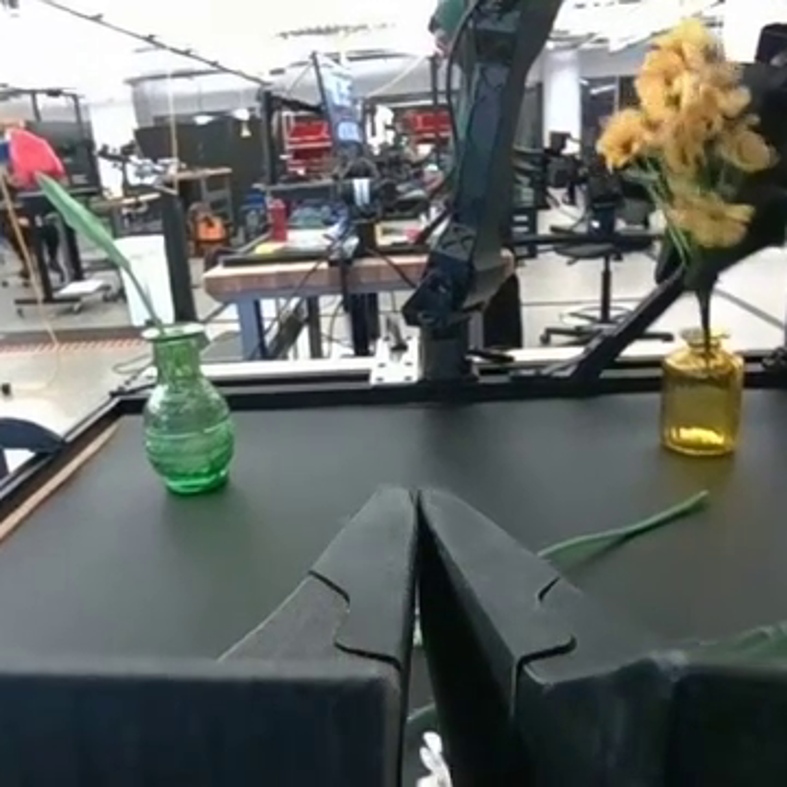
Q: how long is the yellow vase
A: I make the yellow vase about 95 mm.
